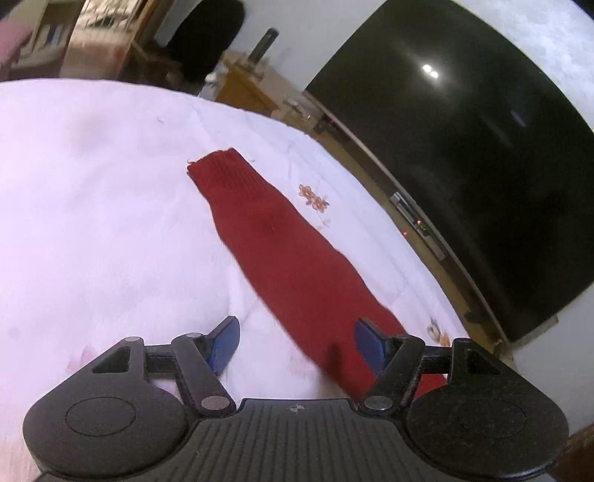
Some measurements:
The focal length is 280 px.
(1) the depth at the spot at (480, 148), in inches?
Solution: 24.8 inches.
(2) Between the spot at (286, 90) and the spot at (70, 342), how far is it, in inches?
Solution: 45.4 inches.
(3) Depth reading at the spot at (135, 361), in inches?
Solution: 2.8 inches.
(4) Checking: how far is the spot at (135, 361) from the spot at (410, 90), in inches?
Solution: 36.4 inches.
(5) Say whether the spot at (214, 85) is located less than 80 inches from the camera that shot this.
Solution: Yes.
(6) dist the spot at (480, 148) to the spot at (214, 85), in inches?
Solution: 43.6 inches.
